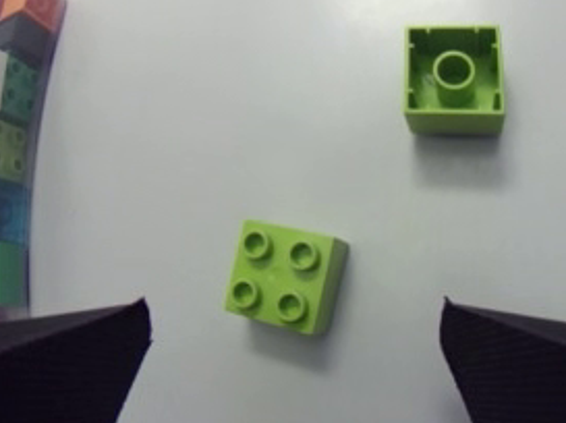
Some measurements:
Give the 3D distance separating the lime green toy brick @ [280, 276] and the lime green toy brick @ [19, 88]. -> 0.176 meters
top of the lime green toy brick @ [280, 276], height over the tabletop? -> 0.022 meters
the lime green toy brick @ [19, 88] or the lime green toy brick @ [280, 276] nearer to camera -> the lime green toy brick @ [280, 276]
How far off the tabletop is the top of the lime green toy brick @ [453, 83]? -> 0.024 meters
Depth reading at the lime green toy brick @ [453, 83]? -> 0.151 meters
